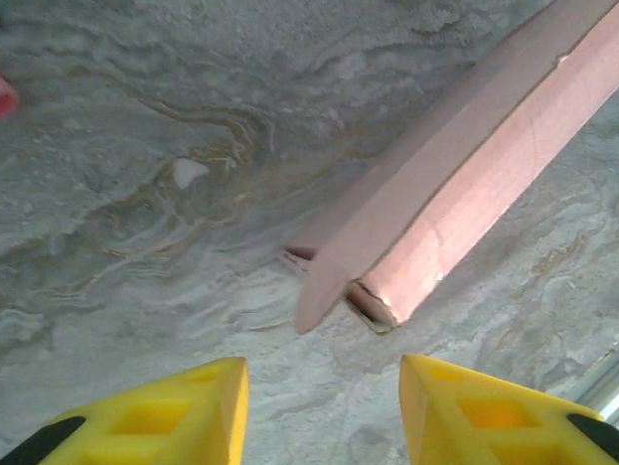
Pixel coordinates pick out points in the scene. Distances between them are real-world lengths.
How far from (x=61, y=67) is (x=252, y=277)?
0.18 m

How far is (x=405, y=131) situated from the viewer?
0.887 ft

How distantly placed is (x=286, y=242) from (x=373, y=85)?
0.13 meters

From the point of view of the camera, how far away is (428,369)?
82 mm

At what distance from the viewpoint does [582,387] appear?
287mm

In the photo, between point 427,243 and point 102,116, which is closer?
point 427,243

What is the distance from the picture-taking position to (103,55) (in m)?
0.25

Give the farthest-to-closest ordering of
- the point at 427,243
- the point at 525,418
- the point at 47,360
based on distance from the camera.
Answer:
the point at 47,360, the point at 427,243, the point at 525,418

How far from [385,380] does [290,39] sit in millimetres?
242

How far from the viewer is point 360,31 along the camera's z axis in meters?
0.27

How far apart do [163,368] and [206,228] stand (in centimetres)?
9.2

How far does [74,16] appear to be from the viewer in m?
0.25

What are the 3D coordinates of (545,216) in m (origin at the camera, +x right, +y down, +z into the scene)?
(0.178, -0.012, 0.288)

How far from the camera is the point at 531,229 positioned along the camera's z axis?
28.6 centimetres

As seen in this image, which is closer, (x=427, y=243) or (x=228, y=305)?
(x=427, y=243)

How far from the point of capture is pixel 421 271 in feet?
0.41

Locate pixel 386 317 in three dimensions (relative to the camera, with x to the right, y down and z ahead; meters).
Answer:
(0.026, 0.029, 0.131)

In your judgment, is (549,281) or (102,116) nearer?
(102,116)

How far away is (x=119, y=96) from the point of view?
0.25m

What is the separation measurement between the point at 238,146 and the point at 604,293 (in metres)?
0.29

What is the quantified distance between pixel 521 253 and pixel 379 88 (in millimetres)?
159

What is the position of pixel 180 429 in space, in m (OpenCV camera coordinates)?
(-0.021, 0.032, 0.064)

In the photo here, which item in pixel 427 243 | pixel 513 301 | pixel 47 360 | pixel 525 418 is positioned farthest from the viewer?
pixel 513 301
